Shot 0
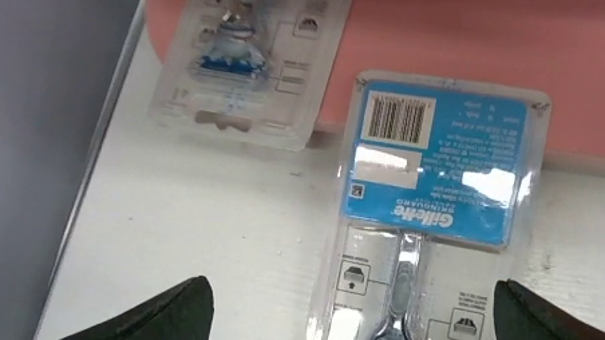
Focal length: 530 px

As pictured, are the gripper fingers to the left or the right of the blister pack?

left

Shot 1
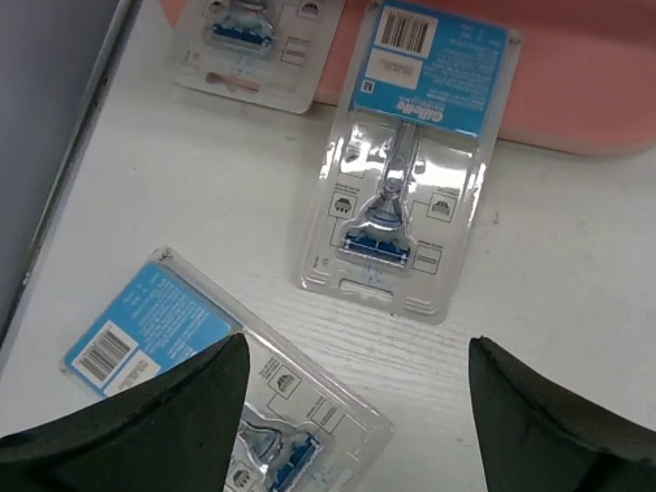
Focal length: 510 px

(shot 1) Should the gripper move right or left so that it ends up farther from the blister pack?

left

